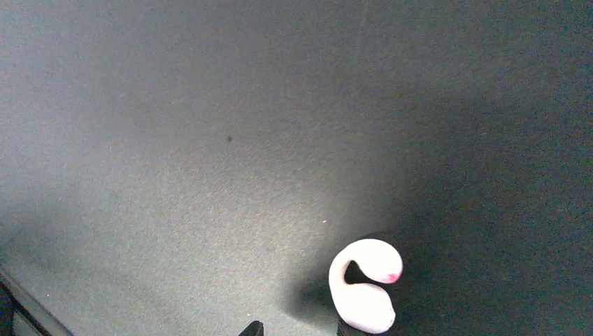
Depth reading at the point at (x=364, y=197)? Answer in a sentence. In this image, the depth of the point at (x=364, y=197) is roughly 10.3 centimeters.
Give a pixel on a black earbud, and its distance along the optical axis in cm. I can't spot any black earbud.
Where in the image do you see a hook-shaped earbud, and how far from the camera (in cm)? (x=366, y=290), 10.4 centimeters
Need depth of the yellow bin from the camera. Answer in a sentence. The camera can't see the yellow bin from here.
